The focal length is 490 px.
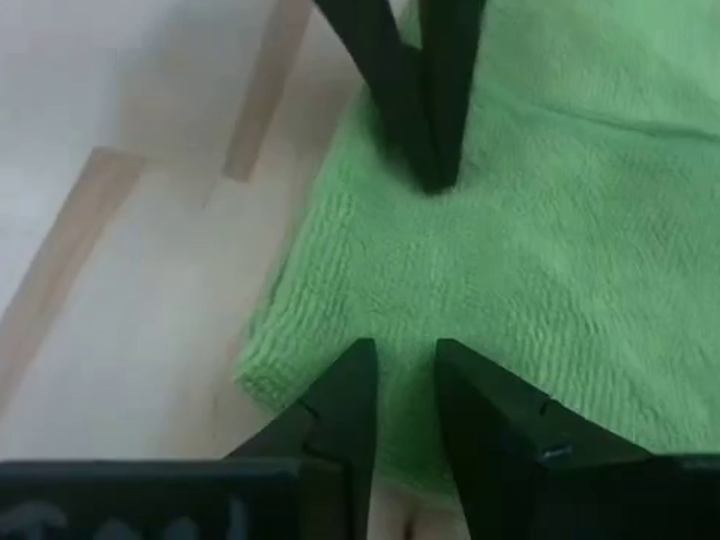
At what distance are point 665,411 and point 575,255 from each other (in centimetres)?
4.1

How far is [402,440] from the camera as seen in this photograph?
0.10 m

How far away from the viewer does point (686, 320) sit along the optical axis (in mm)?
119

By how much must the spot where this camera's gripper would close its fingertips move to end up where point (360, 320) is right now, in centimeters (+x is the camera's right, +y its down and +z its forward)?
(-1.0, -0.7, 0.4)

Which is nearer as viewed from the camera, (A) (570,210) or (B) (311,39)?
(A) (570,210)

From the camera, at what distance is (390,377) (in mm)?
108

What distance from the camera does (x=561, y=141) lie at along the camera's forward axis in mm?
135

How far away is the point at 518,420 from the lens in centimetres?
6.9

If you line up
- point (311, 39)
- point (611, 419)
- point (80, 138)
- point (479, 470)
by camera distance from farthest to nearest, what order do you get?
point (311, 39)
point (80, 138)
point (611, 419)
point (479, 470)

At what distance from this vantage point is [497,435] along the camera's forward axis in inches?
2.99

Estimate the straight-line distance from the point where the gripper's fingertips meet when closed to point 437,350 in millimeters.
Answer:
8

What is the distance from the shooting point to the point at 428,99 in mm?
119

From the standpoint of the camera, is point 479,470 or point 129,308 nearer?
point 479,470

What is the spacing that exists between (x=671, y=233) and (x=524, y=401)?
82 mm

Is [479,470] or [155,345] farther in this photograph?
[155,345]

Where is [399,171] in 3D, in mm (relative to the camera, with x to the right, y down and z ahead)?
(11, -26, 129)

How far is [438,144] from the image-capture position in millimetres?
122

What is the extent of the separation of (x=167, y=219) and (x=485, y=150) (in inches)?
3.39

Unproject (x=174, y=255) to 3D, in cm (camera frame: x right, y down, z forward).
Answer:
(-4.5, -0.3, 11.9)

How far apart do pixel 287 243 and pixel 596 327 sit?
0.253ft

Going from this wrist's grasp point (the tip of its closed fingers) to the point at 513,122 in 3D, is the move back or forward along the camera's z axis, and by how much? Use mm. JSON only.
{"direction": "forward", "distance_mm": 28}

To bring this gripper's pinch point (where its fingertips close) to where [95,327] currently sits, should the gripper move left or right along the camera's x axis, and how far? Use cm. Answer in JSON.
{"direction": "left", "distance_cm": 7.0}

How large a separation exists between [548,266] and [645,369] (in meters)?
0.03

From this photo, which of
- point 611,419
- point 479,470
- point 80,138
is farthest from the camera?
point 80,138

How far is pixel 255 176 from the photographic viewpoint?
0.13m

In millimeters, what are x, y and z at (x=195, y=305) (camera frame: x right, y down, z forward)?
(-39, 8, 115)

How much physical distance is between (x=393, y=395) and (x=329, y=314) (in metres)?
0.02
